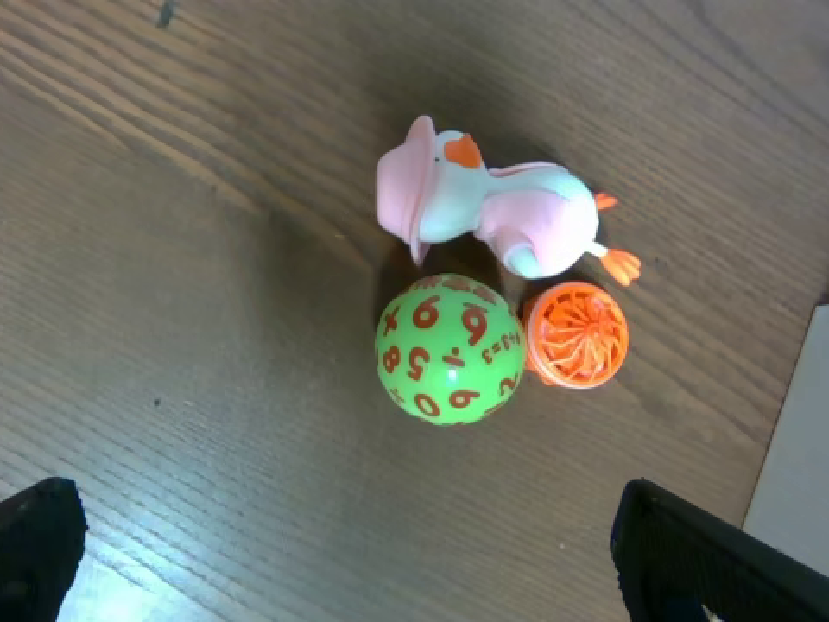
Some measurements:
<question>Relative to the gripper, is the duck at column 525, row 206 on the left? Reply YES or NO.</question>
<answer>NO</answer>
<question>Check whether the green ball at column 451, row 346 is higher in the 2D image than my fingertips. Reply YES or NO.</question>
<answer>YES</answer>
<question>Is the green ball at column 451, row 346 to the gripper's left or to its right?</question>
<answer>Right</answer>
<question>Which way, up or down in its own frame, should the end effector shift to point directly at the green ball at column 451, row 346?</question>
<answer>Down</answer>
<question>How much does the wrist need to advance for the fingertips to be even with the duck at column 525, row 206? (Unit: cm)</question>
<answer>Around 17.5 cm</answer>
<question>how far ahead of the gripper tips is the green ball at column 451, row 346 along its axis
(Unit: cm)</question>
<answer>Around 12.1 cm</answer>
